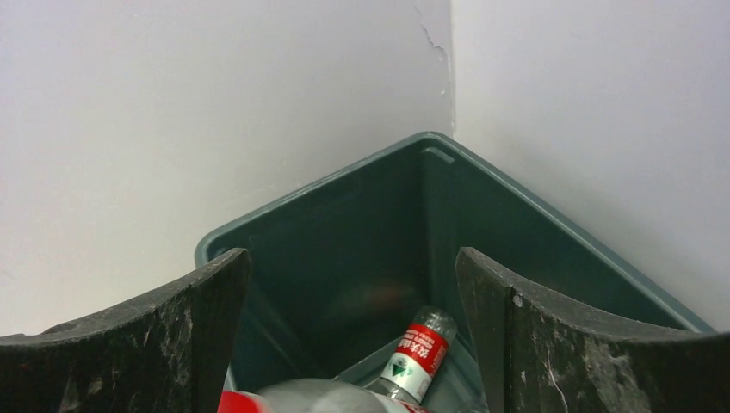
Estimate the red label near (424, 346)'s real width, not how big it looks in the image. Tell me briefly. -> 56mm or so.
